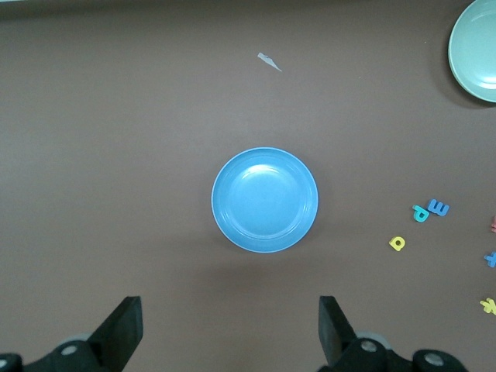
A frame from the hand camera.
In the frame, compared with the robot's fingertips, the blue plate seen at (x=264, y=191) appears higher.
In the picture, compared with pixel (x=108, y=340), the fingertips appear higher.
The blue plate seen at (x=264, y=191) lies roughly 0.415 metres from the fingertips.
